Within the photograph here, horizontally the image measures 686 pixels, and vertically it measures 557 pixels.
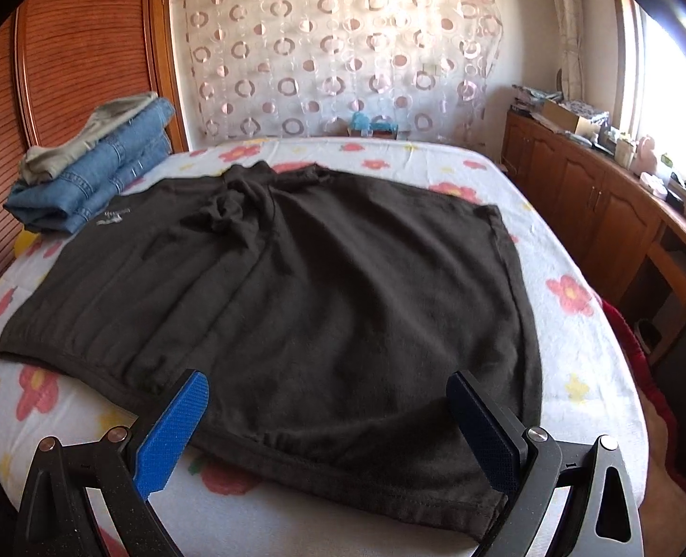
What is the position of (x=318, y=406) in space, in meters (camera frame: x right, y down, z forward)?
(-0.009, 0.051, 0.113)

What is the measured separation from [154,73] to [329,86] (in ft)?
4.088

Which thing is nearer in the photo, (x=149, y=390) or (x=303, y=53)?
(x=149, y=390)

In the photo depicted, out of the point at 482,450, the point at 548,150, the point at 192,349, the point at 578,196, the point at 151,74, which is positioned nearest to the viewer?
the point at 482,450

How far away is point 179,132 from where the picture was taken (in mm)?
1797

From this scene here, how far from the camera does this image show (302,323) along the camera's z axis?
14.6 cm

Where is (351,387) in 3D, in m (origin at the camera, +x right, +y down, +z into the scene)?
(0.004, 0.045, 0.119)

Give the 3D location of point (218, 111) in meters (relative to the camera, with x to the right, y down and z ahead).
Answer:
(-0.961, -1.344, 1.990)

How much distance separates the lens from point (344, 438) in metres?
0.101

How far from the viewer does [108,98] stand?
0.743 m

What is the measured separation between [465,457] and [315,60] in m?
2.296

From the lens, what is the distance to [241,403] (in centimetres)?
11.2

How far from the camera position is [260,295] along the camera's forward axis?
0.524 ft

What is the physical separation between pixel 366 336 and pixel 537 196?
1920 mm

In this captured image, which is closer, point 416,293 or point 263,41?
point 416,293

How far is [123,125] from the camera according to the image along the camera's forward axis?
314 millimetres

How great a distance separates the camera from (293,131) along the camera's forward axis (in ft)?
6.811

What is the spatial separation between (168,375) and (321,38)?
227.0cm

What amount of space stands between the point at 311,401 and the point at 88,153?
0.414 meters

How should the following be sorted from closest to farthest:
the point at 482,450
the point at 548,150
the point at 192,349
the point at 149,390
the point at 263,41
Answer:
the point at 482,450 → the point at 149,390 → the point at 192,349 → the point at 548,150 → the point at 263,41

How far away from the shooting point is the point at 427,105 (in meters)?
1.846

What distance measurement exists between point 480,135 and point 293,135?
140.7 centimetres
